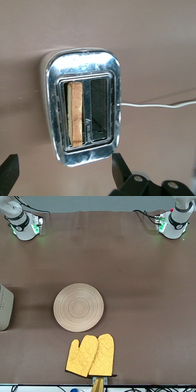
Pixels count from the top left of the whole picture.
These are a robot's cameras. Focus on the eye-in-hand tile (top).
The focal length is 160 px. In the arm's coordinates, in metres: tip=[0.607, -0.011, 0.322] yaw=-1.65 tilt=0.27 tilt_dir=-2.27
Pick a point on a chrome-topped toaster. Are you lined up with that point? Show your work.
Chrome-topped toaster: pixel (83, 67)
Where the gripper would land: (53, 110)
Offset right in the picture ≈ 0.059 m
Offset up in the picture ≈ 0.079 m
Picture right, in the arm's axes = (cos(yaw), sin(yaw)) = (cos(-1.65), sin(-1.65)) = (-0.079, -0.997)
Picture up, in the arm's axes = (-sin(yaw), cos(yaw)) = (0.997, -0.079)
Move = offset right × picture right + offset up × picture up = 0.059 × (-0.079, -0.997) + 0.079 × (0.997, -0.079) = (0.074, -0.065) m
Goal = tip + move = (0.607, -0.011) + (0.074, -0.065) = (0.681, -0.076) m
Length of the move = √(0.074² + (-0.065)²) = 0.098 m
Lined up (within 0.02 m)? 0.098 ≥ 0.02, so no
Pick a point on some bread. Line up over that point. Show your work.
Bread: pixel (76, 114)
Where the gripper would land: (53, 110)
Offset right in the picture ≈ 0.038 m
Offset up in the picture ≈ -0.003 m
Picture right, in the arm's axes = (cos(yaw), sin(yaw)) = (cos(-1.65), sin(-1.65)) = (-0.079, -0.997)
Picture up, in the arm's axes = (-sin(yaw), cos(yaw)) = (0.997, -0.079)
Move = offset right × picture right + offset up × picture up = 0.038 × (-0.079, -0.997) + (-0.003) × (0.997, -0.079) = (-0.006, -0.038) m
Goal = tip + move = (0.607, -0.011) + (-0.006, -0.038) = (0.601, -0.049) m
Length of the move = √((-0.006)² + (-0.038)²) = 0.038 m
Lined up to begin with (within 0.02 m)? 0.038 ≥ 0.02, so no
